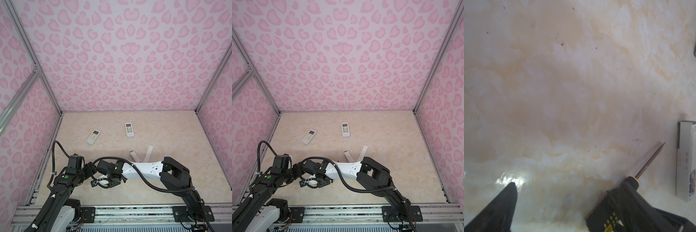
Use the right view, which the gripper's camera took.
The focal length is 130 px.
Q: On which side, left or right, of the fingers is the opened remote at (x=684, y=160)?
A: right
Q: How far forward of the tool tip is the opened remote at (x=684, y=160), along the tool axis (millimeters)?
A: about 127 mm
